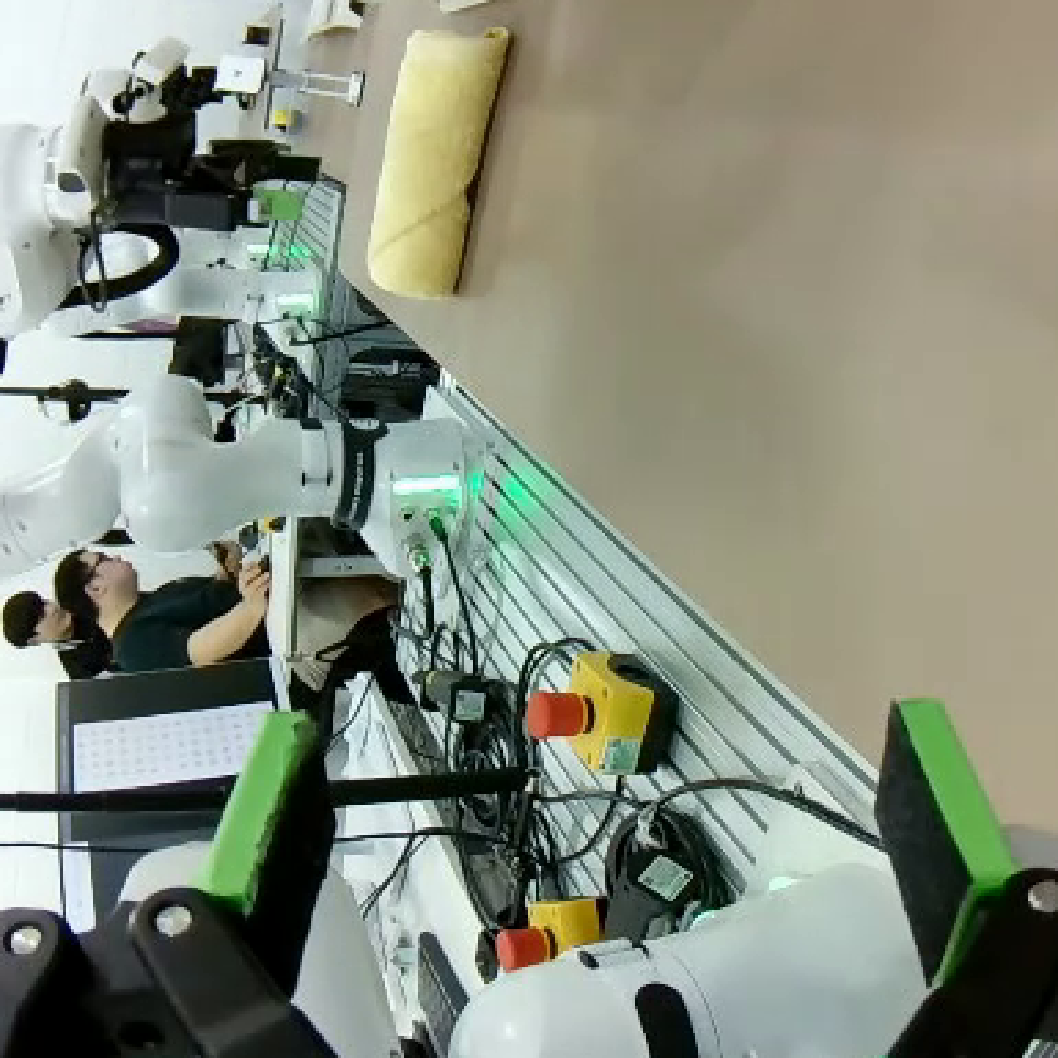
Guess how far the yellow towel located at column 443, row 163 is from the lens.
73.4 cm.

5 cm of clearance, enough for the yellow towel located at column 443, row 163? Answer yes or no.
No.

